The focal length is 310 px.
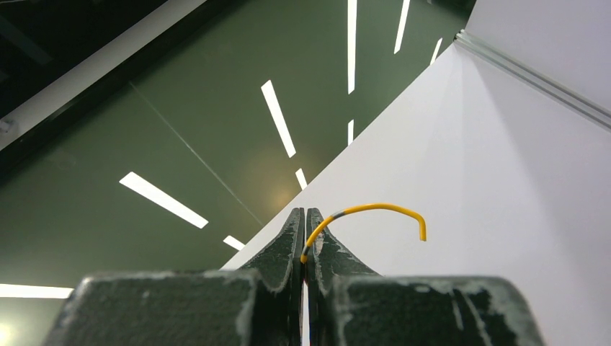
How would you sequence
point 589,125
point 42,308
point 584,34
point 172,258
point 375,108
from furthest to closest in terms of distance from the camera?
1. point 375,108
2. point 172,258
3. point 42,308
4. point 589,125
5. point 584,34

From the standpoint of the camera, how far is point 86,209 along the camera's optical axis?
4.185 ft

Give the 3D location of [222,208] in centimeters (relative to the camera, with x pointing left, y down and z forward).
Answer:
(45.6, 17.9, 161.2)

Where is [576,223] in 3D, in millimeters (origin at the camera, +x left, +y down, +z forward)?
(-626, 117, 725)

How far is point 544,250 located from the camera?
715 mm

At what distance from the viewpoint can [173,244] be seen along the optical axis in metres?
1.52

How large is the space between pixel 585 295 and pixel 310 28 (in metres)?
1.50

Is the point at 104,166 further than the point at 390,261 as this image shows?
Yes

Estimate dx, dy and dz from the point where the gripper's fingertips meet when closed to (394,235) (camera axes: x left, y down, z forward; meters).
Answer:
(-0.210, 0.133, 0.621)

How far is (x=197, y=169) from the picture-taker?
1489 millimetres

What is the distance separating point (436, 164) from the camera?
821mm

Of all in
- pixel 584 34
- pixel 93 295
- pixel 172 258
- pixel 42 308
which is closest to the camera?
pixel 93 295

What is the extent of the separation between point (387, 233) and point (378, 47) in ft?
4.65

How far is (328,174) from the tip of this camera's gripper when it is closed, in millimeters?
702

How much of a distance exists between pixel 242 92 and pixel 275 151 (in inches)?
14.14

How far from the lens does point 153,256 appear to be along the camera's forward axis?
1488 mm

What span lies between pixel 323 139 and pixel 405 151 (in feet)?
3.39

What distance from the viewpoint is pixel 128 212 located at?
1.37m

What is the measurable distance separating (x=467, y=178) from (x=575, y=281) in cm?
31.4

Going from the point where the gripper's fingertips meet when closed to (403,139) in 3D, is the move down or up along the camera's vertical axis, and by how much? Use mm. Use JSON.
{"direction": "up", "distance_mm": 114}

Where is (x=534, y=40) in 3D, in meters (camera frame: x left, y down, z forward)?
(-0.565, -0.337, 0.776)

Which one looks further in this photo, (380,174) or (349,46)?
(349,46)

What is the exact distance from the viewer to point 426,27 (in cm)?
193.7

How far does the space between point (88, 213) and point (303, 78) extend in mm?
1176

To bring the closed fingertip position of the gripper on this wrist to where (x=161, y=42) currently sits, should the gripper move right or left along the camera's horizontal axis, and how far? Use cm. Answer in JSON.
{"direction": "left", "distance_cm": 60.5}

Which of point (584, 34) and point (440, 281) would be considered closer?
point (440, 281)

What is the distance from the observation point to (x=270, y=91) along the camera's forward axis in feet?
5.19
